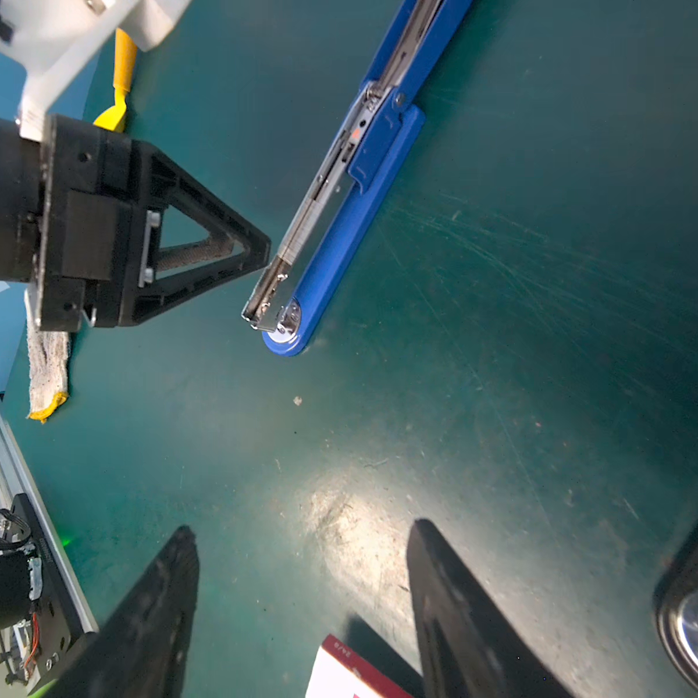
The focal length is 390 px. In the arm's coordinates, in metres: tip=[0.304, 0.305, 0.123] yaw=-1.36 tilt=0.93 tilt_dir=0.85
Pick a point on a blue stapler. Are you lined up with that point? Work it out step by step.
Blue stapler: pixel (383, 122)
Spot straight below the gripper: (441, 485)
Offset right in the image ~ -0.003 m
Offset up in the image ~ 0.160 m
Image right, in the arm's axes = (cos(yaw), sin(yaw)) = (cos(-1.36), sin(-1.36)) = (0.209, -0.978)
Image up, in the arm's axes = (-sin(yaw), cos(yaw)) = (0.978, 0.209)
Move = offset right * image right + offset up * image up = -0.003 * (0.209, -0.978) + 0.160 * (0.978, 0.209) = (0.156, 0.036) m
Target = tip + move = (0.304, 0.305) + (0.156, 0.036) = (0.460, 0.341) m
Length of the move = sqrt(0.156**2 + 0.036**2) = 0.160 m
Lined up (within 0.02 m)? 0.160 >= 0.02, so no
